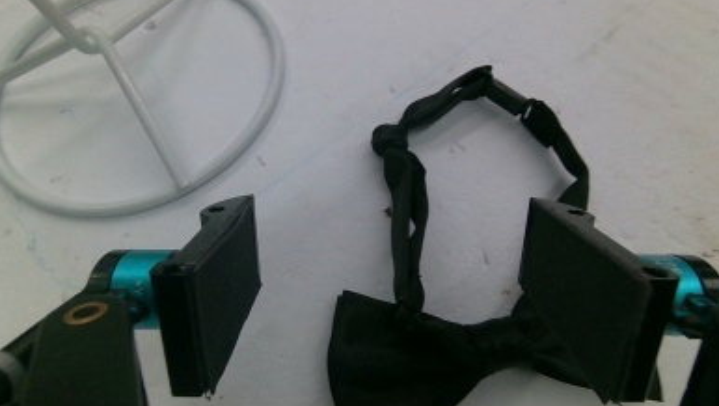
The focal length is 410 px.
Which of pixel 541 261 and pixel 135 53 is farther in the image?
pixel 135 53

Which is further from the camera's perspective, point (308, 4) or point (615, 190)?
point (308, 4)

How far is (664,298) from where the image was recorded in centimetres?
6.4

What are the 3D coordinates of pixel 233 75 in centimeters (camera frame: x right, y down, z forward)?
(-5.8, -5.9, 18.4)

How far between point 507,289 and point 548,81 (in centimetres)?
9.6

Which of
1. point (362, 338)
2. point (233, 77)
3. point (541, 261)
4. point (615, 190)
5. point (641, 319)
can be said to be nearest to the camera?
point (641, 319)

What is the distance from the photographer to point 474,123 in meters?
0.17

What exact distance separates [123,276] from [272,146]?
101 mm

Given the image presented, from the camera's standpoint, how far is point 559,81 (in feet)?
0.58

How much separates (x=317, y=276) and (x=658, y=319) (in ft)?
0.34

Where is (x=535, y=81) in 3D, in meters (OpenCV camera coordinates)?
(0.077, -0.053, 0.178)

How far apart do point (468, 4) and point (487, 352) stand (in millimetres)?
161

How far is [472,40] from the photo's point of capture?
0.19 meters

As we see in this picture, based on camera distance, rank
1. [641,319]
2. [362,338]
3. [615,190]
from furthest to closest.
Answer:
[615,190], [362,338], [641,319]

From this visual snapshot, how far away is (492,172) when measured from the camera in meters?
0.16

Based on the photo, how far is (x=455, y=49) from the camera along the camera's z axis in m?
0.19

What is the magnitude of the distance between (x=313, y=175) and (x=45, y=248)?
0.11 metres

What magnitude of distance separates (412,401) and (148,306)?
0.08 metres

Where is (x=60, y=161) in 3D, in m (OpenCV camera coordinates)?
(-0.129, -0.018, 0.170)

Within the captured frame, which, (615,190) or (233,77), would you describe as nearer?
(615,190)

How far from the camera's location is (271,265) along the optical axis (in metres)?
0.15

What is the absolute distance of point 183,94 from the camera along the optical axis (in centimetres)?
18.2

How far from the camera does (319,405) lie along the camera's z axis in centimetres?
13.1
